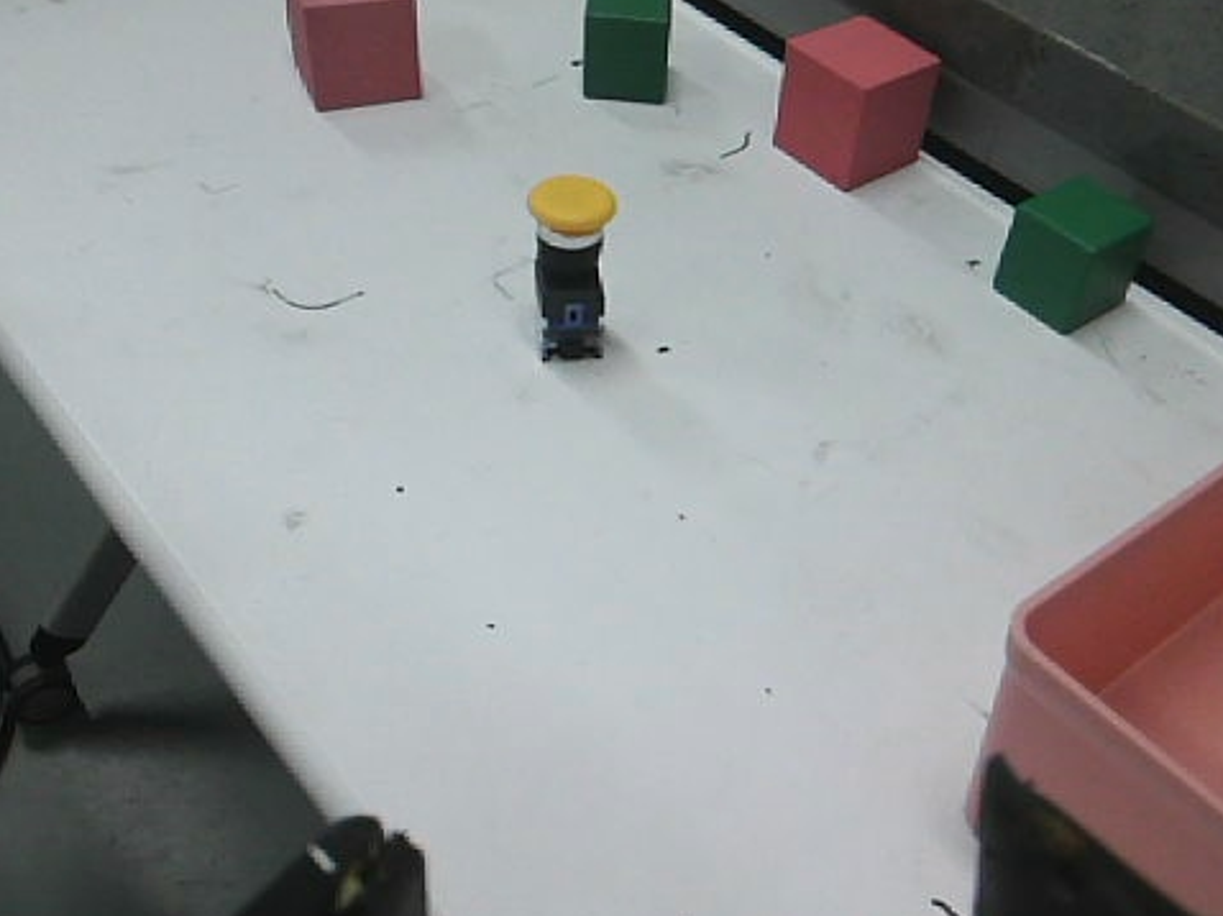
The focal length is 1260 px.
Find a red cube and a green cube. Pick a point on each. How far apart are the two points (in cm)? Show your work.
Red cube: at (855, 98), depth: about 65.6 cm
Green cube: at (1075, 239), depth: about 59.6 cm
Offset in the image plane: about 12.9 cm
Depth offset = 65.6 - 59.6 = 6.0 cm
Total distance = sqrt(offset in the image plane^2 + depth offset^2) = sqrt(12.9^2 + 6.0^2) = 14.2 cm
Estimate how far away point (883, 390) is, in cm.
59.1
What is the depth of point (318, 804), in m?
0.44
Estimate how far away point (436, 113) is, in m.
0.71
